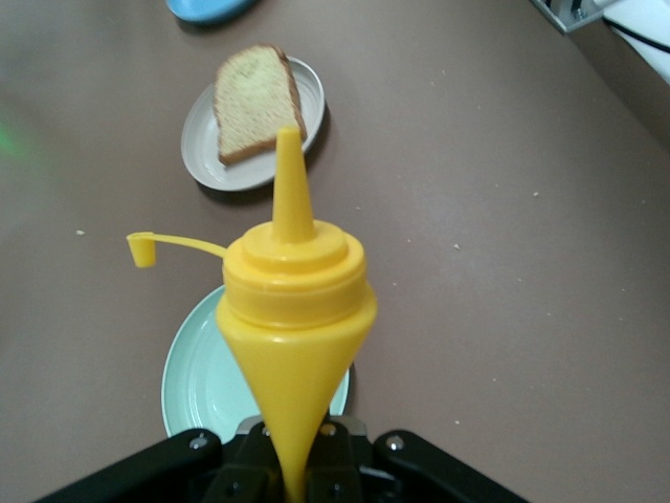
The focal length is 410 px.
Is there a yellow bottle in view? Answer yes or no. yes
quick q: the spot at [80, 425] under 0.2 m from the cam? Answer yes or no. no
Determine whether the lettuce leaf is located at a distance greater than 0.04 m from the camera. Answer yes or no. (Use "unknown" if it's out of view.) unknown
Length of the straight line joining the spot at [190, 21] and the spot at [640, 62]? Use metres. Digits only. 0.607
